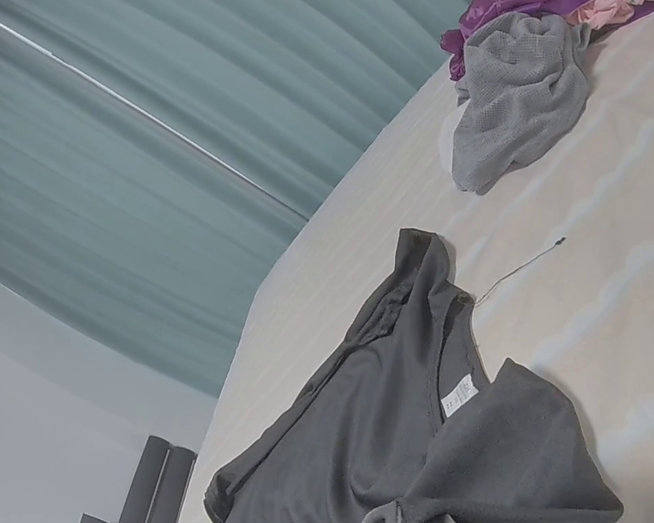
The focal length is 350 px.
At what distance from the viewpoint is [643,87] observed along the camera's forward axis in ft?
0.76

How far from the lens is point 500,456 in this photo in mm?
147

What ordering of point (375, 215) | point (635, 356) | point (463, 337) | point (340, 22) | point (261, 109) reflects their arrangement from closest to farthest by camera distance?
point (635, 356) < point (463, 337) < point (375, 215) < point (340, 22) < point (261, 109)

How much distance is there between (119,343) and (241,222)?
1.38 m

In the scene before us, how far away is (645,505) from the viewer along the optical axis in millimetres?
89

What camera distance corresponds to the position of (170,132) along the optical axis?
164.7cm

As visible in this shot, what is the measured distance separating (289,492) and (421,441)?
8.33 inches

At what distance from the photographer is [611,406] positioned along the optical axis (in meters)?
0.13

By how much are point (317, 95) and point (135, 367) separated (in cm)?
218.2

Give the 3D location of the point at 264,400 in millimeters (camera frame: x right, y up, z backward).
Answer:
(-123, -255, -633)

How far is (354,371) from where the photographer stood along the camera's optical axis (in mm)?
394

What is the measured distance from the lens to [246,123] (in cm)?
159.9

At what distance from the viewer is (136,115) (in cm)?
160.6

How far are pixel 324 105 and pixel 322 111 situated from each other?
27 mm

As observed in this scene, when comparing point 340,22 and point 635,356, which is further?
point 340,22

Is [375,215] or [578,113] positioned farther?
[375,215]

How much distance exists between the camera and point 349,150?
1.61 meters

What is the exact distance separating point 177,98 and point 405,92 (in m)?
1.00

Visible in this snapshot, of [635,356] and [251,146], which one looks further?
[251,146]

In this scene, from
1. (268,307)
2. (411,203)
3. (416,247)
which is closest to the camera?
(416,247)

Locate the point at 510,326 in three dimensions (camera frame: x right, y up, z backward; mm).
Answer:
(133, -45, -232)

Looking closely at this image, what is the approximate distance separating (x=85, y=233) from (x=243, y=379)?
1.66 meters

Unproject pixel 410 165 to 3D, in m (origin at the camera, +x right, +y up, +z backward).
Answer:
(0.157, 0.190, -0.677)
